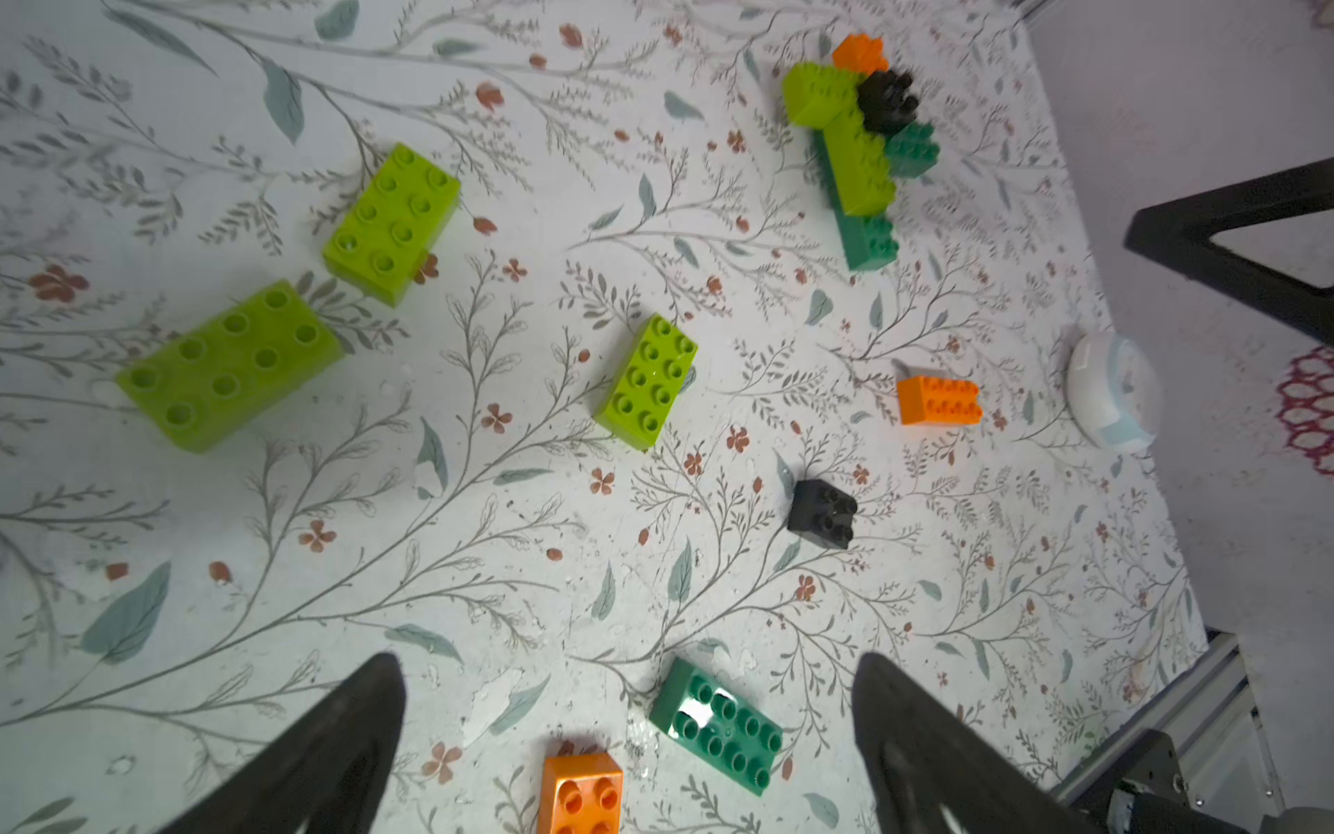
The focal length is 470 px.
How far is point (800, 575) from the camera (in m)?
0.291
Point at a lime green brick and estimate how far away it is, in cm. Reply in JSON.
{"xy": [238, 363], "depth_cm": 17.9}
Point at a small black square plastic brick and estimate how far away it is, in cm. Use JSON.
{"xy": [822, 513], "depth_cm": 28.3}
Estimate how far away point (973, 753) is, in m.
0.065
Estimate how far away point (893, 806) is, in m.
0.081
